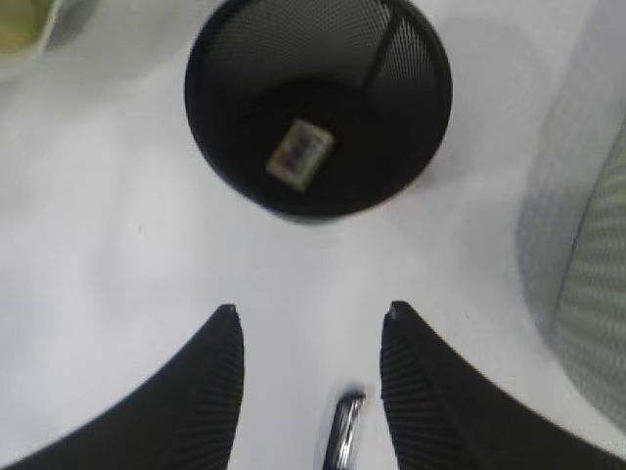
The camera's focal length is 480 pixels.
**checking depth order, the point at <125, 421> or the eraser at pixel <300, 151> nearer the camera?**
point at <125, 421>

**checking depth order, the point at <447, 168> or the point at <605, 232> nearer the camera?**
point at <605, 232>

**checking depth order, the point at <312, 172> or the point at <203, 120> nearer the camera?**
point at <203, 120>

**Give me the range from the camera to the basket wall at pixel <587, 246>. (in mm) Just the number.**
224

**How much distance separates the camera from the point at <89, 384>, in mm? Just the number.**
240

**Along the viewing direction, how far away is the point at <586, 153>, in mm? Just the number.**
251

